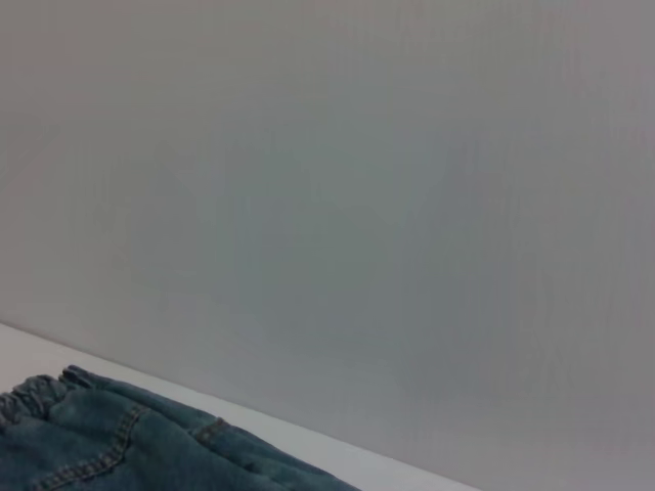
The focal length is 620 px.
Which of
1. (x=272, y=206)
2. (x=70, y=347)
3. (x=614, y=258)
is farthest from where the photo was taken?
(x=70, y=347)

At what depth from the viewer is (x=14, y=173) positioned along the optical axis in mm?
538

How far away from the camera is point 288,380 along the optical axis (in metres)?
0.461

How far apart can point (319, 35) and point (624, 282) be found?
230 millimetres

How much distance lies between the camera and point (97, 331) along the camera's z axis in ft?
1.766

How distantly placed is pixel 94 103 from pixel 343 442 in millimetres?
318

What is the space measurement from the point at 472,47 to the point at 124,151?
27.5 cm

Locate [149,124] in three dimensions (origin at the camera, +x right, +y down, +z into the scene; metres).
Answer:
(-0.137, -0.092, 0.463)

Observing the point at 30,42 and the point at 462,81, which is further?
the point at 30,42

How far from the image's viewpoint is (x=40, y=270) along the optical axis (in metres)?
0.552

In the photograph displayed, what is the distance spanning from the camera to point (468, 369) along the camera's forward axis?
39.4cm

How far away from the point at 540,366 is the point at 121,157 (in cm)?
33.9

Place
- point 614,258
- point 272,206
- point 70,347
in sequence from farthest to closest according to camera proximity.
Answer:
point 70,347, point 272,206, point 614,258

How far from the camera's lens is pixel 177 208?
18.49 inches

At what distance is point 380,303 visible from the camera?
411 millimetres

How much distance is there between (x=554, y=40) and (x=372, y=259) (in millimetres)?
167

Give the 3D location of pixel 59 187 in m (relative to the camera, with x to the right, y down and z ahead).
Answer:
(-0.227, -0.050, 0.518)

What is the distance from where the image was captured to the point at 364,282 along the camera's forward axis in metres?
0.413

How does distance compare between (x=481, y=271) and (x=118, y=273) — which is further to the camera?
(x=118, y=273)

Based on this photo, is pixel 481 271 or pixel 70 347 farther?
pixel 70 347

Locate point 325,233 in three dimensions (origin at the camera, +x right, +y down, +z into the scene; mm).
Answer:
(-6, -9, 418)

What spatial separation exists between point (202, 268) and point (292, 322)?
84mm

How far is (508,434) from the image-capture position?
39.1 cm
